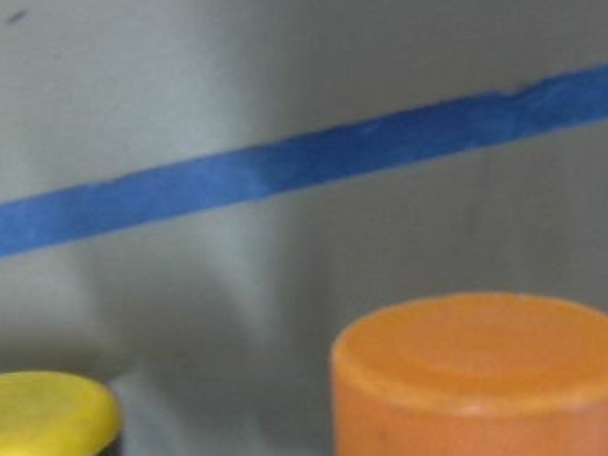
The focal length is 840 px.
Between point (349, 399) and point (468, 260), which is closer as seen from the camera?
point (349, 399)

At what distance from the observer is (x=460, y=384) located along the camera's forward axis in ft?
0.352

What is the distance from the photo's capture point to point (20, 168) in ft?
0.548

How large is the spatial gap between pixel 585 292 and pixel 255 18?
83 mm

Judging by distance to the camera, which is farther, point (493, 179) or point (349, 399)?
point (493, 179)

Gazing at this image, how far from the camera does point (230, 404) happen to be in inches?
6.89

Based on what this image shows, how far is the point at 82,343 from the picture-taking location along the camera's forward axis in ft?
0.572

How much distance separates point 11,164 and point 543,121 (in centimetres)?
10.1

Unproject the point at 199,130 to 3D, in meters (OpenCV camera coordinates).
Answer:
(-0.019, -0.018, 0.163)

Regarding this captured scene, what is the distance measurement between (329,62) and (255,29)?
0.014 meters

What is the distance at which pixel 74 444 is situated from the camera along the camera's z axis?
0.493 feet

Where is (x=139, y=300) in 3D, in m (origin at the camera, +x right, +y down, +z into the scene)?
(-0.032, 0.015, 0.171)

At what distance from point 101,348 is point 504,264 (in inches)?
3.26

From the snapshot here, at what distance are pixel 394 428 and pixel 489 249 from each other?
0.065m

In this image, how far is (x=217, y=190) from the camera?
16.5 centimetres

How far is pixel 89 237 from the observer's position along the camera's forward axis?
16.9 centimetres

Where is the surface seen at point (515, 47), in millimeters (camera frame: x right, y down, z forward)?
(39, -34, 154)

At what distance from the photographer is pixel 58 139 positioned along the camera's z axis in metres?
0.165

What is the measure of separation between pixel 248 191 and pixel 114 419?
4.9cm

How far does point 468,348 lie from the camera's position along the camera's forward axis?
0.118m

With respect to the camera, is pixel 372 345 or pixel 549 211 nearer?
pixel 372 345
